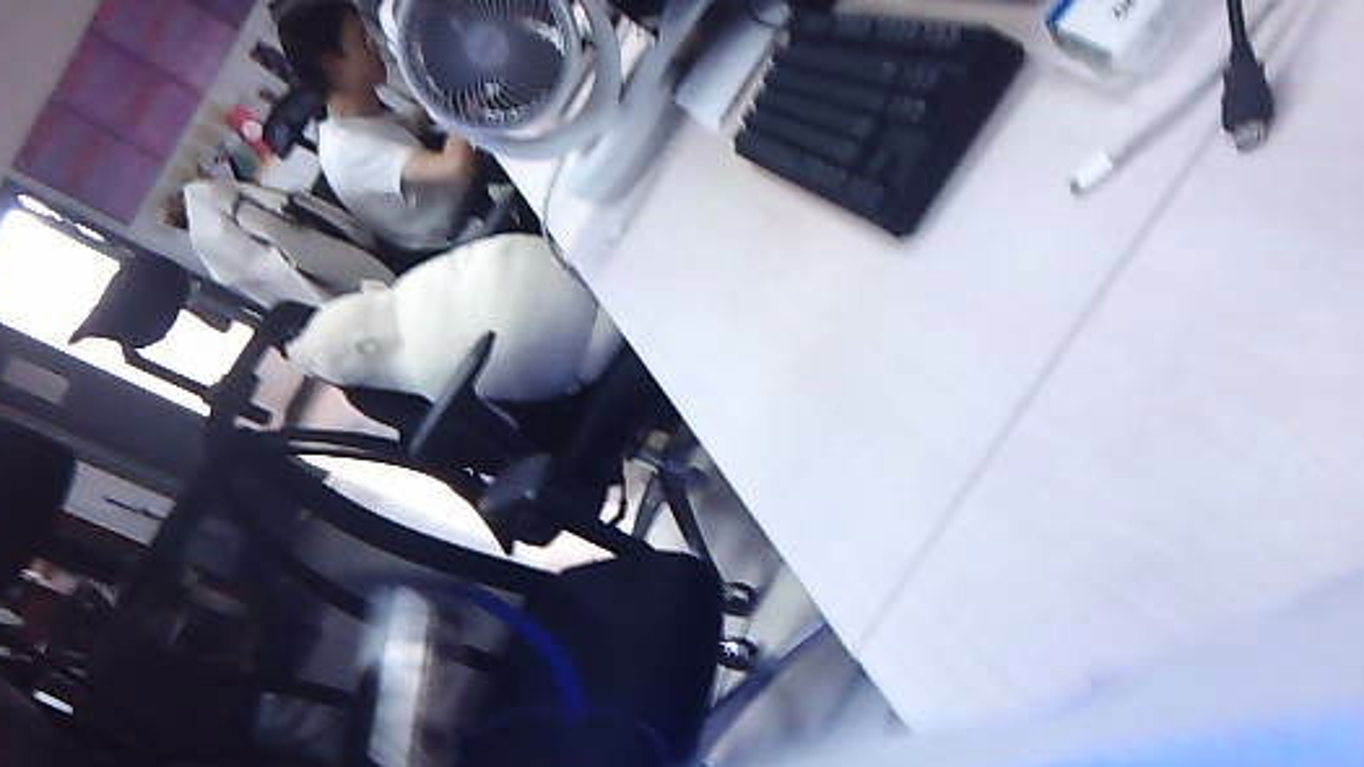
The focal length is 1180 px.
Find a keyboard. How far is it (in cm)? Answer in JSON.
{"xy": [871, 105], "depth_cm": 80.4}
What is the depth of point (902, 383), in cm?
66.0
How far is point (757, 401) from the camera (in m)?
0.81
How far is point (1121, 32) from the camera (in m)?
0.60
